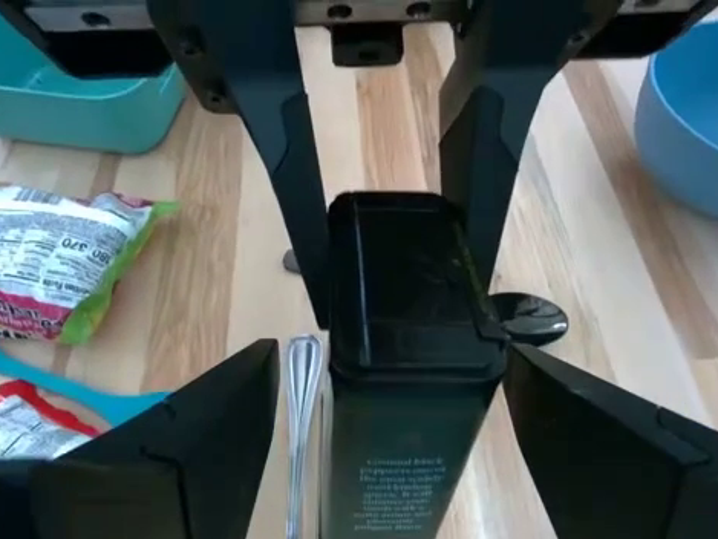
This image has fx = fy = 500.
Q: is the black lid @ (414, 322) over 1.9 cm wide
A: Yes.
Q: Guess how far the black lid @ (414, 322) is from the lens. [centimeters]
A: About 9.0 cm.
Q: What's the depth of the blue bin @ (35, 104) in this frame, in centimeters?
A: About 32.9 cm.
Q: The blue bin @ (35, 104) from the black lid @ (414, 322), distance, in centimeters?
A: About 34.7 cm.
